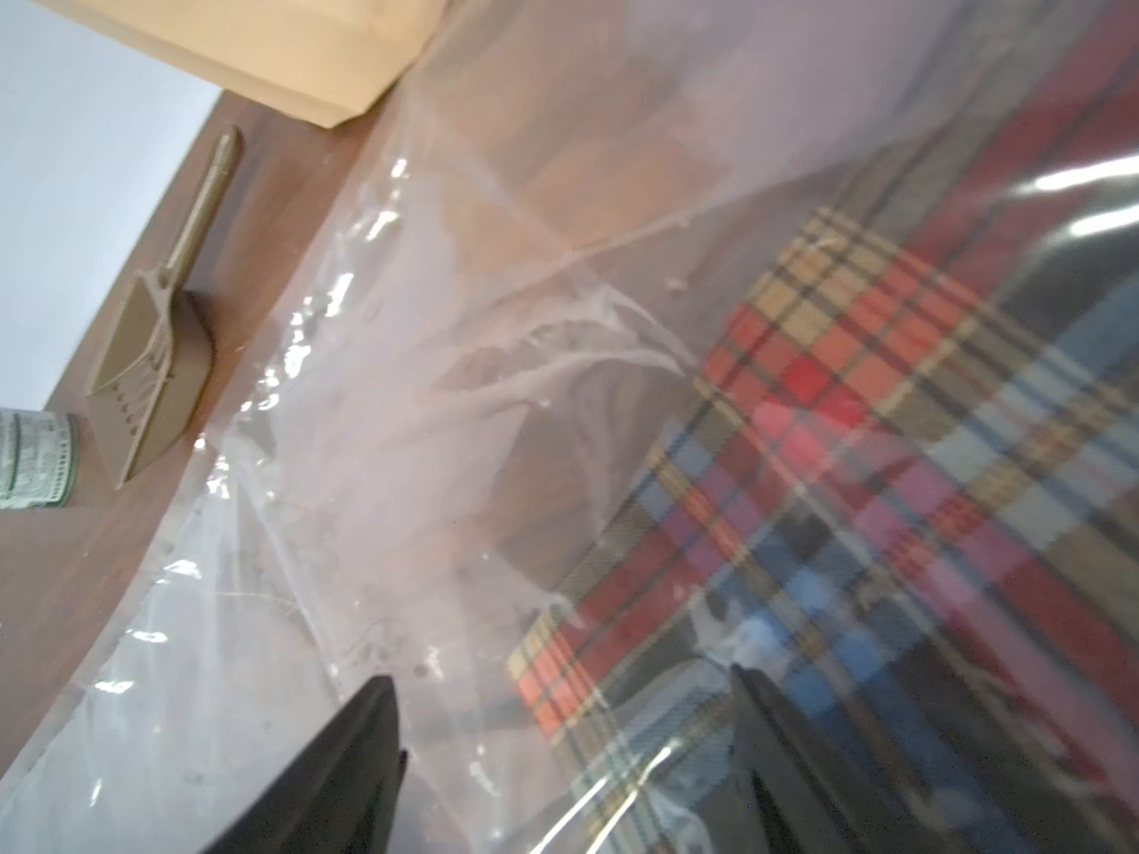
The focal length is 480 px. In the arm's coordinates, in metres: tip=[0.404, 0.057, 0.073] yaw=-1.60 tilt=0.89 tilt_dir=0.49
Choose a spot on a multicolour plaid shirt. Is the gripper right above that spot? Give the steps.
Multicolour plaid shirt: at (912, 520)
Spot straight below the gripper: (611, 671)
Gap right in the picture ≈ 0.068 m
Gap up in the picture ≈ 0.033 m
Picture right, in the arm's axes = (cos(yaw), sin(yaw)) = (cos(-1.60), sin(-1.60)) = (-0.029, -1.000)
Picture up, in the arm's axes = (-sin(yaw), cos(yaw)) = (1.000, -0.029)
Move = gap right · picture right + gap up · picture up = 0.068 · (-0.029, -1.000) + 0.033 · (1.000, -0.029) = (0.031, -0.069) m
Target = tip + move = (0.404, 0.057) + (0.031, -0.069) = (0.435, -0.012) m
Length of the move = √(0.031² + (-0.069)²) = 0.076 m
Lined up (within 0.02 m)? 0.076 ≥ 0.02, so no
